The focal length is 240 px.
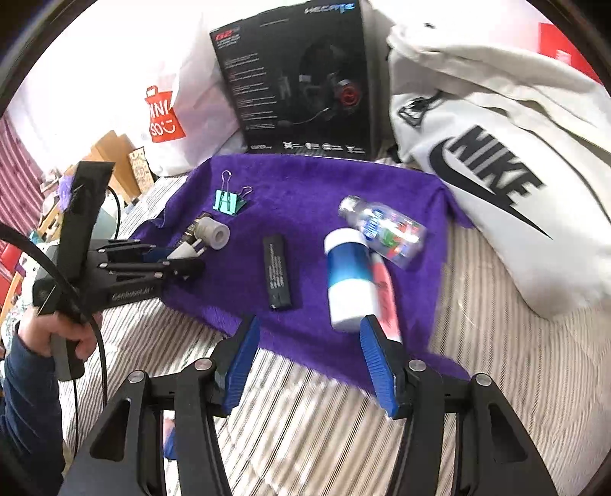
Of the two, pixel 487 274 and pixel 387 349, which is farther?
pixel 487 274

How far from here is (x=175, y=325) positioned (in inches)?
8.18

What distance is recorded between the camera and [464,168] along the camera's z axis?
0.550ft

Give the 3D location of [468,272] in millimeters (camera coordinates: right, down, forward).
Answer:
(150, 12, 186)

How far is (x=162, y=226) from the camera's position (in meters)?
0.256

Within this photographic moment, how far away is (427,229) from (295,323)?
0.472 feet

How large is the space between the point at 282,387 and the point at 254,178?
0.257 metres

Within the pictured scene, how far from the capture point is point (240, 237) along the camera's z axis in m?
0.252

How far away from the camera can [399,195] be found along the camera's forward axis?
0.233 metres

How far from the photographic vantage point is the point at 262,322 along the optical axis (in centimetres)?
19.1

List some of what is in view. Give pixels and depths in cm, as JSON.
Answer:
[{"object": "thin pink-and-white stick", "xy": [385, 298], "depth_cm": 17.2}, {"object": "blue-and-white bottle", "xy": [349, 279], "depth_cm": 16.2}]

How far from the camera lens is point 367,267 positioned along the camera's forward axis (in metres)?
0.170

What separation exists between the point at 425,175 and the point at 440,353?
0.173 metres

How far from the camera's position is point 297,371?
0.167 m

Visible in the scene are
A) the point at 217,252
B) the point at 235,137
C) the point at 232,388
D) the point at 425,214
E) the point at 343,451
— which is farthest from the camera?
the point at 235,137

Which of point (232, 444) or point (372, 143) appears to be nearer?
point (232, 444)

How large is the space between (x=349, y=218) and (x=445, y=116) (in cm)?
14.7

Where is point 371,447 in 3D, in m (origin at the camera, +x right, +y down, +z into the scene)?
(0.043, 0.134, 0.123)
